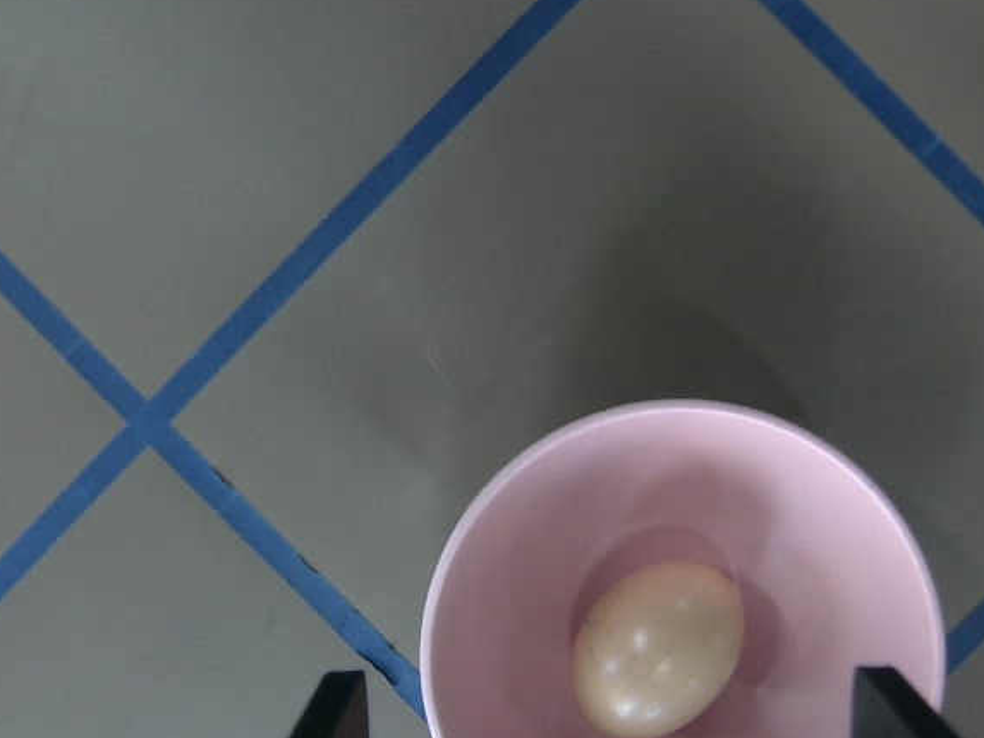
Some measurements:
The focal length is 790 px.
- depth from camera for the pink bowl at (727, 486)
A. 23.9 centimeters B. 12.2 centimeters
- A
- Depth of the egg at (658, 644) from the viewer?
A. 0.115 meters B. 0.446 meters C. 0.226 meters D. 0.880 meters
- C
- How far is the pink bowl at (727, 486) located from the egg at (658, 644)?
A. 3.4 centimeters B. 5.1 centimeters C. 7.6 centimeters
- B
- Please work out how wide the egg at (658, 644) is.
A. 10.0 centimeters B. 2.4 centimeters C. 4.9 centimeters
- C
